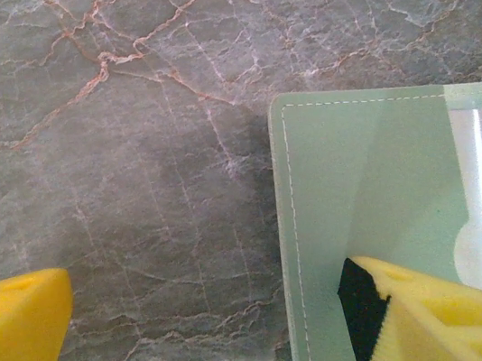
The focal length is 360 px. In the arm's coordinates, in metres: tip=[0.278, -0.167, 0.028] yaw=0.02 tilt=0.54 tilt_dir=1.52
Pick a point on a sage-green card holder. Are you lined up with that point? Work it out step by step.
Sage-green card holder: at (382, 171)
Going straight down, the gripper lands at: (203, 260)
Offset right in the image ≈ 0.054 m
Offset up in the image ≈ 0.027 m
Image right, in the arm's axes = (cos(yaw), sin(yaw)) = (cos(0.02), sin(0.02)) = (1.000, 0.020)
Image up, in the arm's axes = (-sin(yaw), cos(yaw)) = (-0.020, 1.000)
Move = offset right × image right + offset up × image up = 0.054 × (1.000, 0.020) + 0.027 × (-0.020, 1.000) = (0.053, 0.028) m
New position = tip + move = (0.278, -0.167) + (0.053, 0.028) = (0.331, -0.139) m
Distance to move = √(0.053² + 0.028²) = 0.060 m
Lined up (within 0.02 m)? 0.060 ≥ 0.02, so no
